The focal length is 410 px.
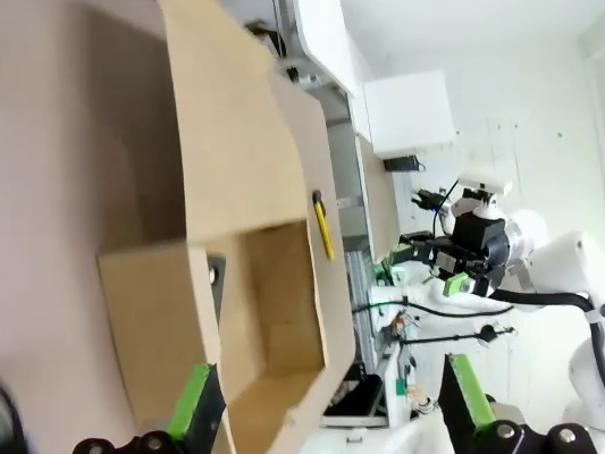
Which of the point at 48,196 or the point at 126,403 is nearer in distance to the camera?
the point at 48,196

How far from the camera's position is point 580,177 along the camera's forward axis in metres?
2.660

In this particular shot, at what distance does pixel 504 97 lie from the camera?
108.96 inches

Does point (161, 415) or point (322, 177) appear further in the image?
point (322, 177)

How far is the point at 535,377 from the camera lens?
2958mm

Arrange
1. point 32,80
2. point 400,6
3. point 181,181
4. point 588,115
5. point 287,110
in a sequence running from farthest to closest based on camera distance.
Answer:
point 588,115
point 400,6
point 287,110
point 181,181
point 32,80

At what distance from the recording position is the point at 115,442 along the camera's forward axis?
255 mm

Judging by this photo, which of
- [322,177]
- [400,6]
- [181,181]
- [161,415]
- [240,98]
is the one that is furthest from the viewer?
[400,6]

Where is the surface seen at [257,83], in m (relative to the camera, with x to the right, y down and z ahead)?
(-0.046, -0.146, 0.401)

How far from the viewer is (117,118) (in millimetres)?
309

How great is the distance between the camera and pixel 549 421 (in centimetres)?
294.3

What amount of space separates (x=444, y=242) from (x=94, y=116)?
17.95 inches

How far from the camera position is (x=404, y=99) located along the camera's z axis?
6.408 ft

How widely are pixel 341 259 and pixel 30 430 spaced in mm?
755

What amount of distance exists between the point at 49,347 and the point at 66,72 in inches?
7.74

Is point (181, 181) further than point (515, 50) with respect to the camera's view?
No

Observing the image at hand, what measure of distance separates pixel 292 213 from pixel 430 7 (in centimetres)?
237.4

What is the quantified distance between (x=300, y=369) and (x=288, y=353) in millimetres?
25

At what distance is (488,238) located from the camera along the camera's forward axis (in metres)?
0.521

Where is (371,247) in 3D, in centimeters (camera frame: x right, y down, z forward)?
(31.4, 9.4, 184.7)

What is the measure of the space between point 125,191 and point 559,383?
3757 millimetres

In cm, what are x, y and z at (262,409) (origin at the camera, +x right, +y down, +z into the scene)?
(-4.0, 18.3, 38.5)

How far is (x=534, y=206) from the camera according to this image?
280.0 centimetres
